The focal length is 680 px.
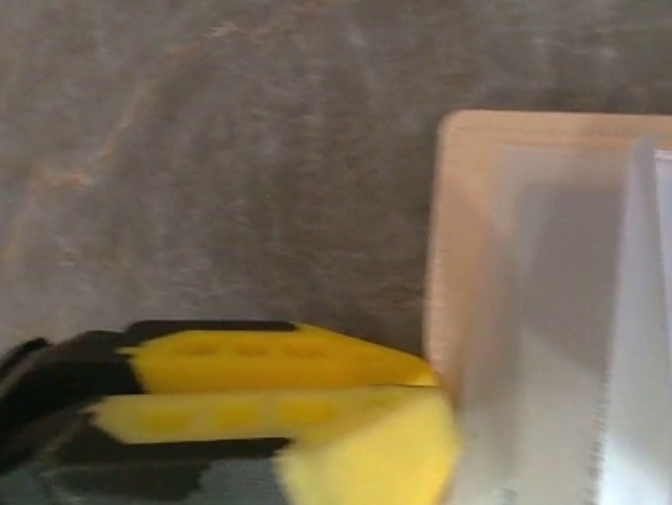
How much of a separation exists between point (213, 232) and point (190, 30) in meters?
0.065

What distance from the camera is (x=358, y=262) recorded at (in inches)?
6.55

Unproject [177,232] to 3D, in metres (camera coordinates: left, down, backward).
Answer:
(0.054, -0.006, -0.232)

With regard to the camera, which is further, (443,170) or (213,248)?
(213,248)

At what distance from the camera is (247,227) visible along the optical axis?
20.0 cm

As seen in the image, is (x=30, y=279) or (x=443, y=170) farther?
(x=30, y=279)

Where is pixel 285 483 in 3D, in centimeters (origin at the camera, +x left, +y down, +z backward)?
(0.8, 3.5, -10.0)

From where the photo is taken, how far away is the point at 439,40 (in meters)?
0.146

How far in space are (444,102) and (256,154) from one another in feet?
0.225

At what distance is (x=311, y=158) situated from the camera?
0.178 meters

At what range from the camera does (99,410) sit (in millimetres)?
116

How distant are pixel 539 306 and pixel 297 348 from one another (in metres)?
0.053

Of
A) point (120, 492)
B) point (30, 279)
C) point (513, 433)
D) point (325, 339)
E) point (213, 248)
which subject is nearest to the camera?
point (120, 492)

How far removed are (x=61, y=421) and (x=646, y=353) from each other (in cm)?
9.8

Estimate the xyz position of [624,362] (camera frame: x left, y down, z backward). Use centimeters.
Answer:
(-4.7, 1.8, -10.7)

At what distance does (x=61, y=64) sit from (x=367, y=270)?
20.4cm

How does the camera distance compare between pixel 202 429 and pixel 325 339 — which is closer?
pixel 202 429

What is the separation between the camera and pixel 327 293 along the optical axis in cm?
17.5

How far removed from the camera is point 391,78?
0.156 meters

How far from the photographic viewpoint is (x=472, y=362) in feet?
0.431

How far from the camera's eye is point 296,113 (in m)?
0.183

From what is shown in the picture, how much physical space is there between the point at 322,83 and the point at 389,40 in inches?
0.96

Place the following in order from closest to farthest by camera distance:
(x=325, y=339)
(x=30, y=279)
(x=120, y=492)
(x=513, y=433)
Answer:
(x=120, y=492), (x=513, y=433), (x=325, y=339), (x=30, y=279)
